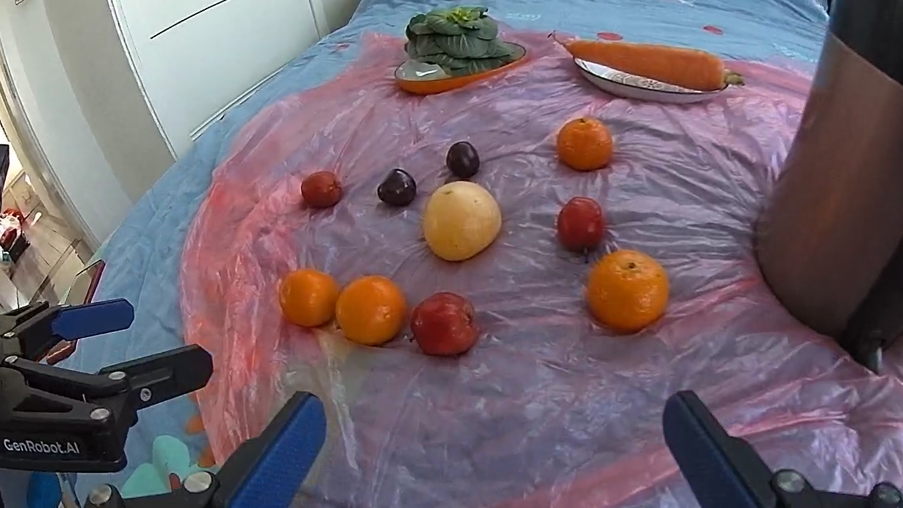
<question>Dragging both straight at the camera, does the pale yellow round fruit @ (463, 218) reach it after the tall kettle @ (832, 230)?
(A) no (B) yes</question>
<answer>B</answer>
<question>From the viewpoint of someone looking back toward the camera, is the tall kettle @ (832, 230) right of the pale yellow round fruit @ (463, 218)?
(A) no (B) yes</question>
<answer>A</answer>
<question>Which side of the tall kettle @ (832, 230), left or right, should a spoon go if it must sit between the tall kettle @ (832, 230) and the pale yellow round fruit @ (463, 218) in the picture?
(A) left (B) right</question>
<answer>A</answer>
<question>If the photo is revealed on screen with a downward wipe, which of the red apple @ (441, 323) or the pale yellow round fruit @ (463, 218) shows up first?
(A) the red apple (B) the pale yellow round fruit</question>
<answer>B</answer>
<question>If someone said the tall kettle @ (832, 230) is farther from the camera than the pale yellow round fruit @ (463, 218), would they be wrong or right?
(A) wrong (B) right</question>
<answer>A</answer>
